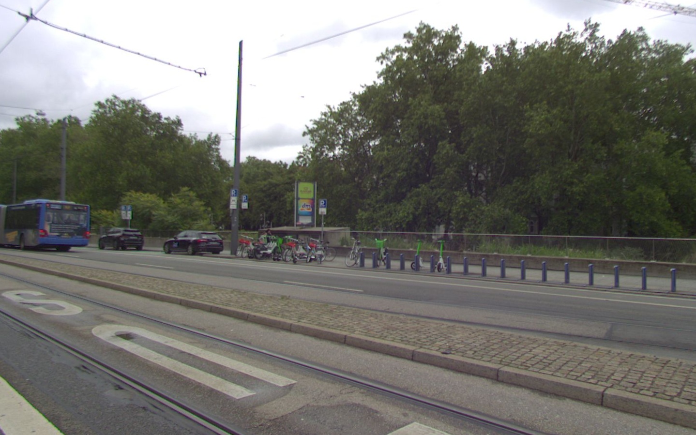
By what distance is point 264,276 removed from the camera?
1511 cm

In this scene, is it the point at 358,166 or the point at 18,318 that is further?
the point at 358,166

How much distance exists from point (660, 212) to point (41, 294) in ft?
134

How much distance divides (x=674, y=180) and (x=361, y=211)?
106ft

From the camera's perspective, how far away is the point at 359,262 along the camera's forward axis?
860 inches

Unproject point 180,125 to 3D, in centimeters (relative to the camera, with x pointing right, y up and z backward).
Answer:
(-2391, 1287, -7101)

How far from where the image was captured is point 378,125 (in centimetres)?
5143

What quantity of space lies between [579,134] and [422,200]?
1544cm

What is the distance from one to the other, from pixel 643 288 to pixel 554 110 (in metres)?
31.3

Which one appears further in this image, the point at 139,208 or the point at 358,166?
the point at 358,166

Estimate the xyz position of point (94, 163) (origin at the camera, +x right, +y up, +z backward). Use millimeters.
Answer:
(-32684, 6851, -64973)

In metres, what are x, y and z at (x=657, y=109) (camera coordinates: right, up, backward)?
(27.16, 9.21, -40.62)

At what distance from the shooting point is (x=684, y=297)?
11.4 metres

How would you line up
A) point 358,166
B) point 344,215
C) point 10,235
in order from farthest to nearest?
1. point 358,166
2. point 344,215
3. point 10,235

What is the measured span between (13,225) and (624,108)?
5312cm

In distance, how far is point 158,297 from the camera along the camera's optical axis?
9.60 metres

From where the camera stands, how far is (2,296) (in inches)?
394

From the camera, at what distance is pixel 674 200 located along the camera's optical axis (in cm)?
4287

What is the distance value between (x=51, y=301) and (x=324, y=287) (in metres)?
5.50

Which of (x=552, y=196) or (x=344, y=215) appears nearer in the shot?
(x=552, y=196)

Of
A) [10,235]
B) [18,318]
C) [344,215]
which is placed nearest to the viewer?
[18,318]

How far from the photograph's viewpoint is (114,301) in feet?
31.5

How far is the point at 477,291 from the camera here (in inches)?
479
